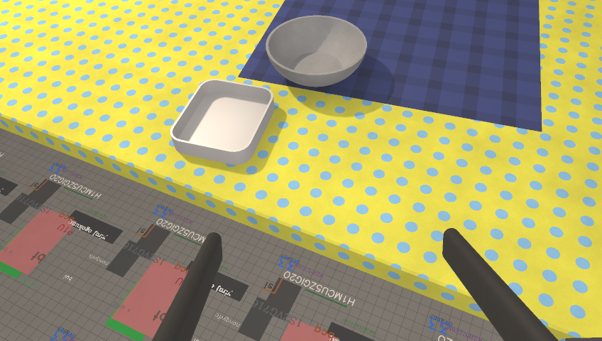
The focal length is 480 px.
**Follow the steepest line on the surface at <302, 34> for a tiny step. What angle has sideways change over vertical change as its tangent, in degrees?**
33 degrees

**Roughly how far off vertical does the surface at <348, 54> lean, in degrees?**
46 degrees

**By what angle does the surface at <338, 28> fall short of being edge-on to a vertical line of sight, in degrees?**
20 degrees

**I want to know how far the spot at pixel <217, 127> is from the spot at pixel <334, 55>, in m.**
0.17 m

